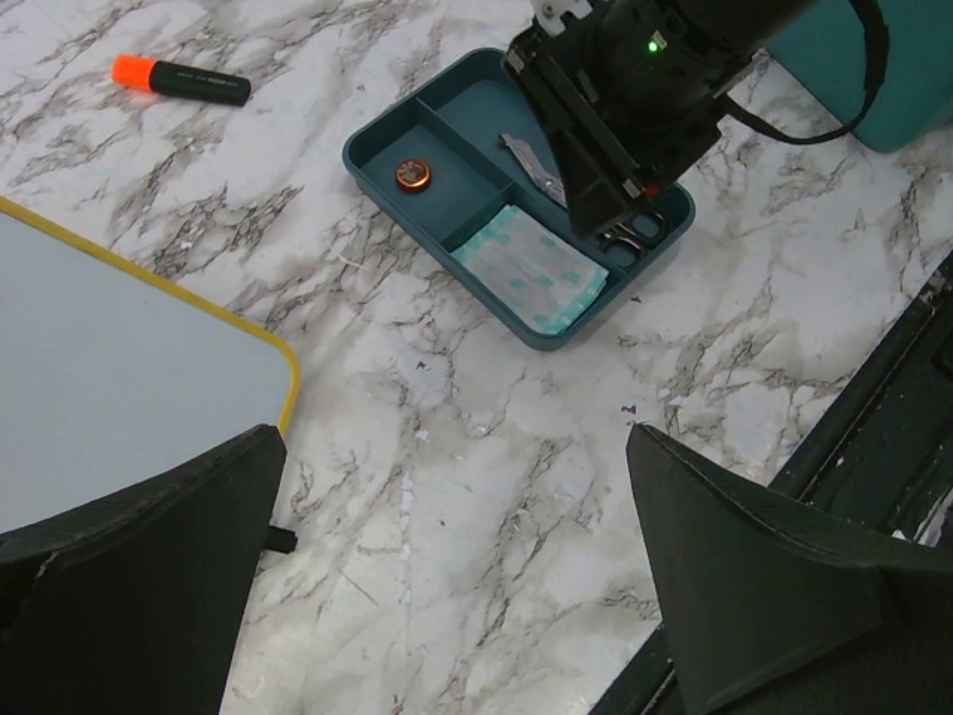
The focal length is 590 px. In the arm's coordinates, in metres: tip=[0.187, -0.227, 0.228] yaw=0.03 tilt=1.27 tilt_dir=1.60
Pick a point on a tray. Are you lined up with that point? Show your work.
Tray: at (451, 122)
Spot straight below the gripper: (473, 536)
Error right in the picture: about -0.018 m
Error up in the picture: about 0.308 m
Picture right, in the arm's axes = (cos(yaw), sin(yaw)) = (cos(0.03), sin(0.03)) = (1.000, 0.030)
Picture up, in the arm's axes = (-sin(yaw), cos(yaw)) = (-0.030, 1.000)
Move = error right * picture right + error up * picture up = -0.018 * (1.000, 0.030) + 0.308 * (-0.030, 1.000) = (-0.027, 0.307) m
Goal = tip + move = (0.187, -0.227) + (-0.027, 0.307) = (0.160, 0.080) m
Distance to move = sqrt((-0.027)^2 + 0.307^2) = 0.308 m
Lined up (within 0.02 m)? 0.308 >= 0.02, so no
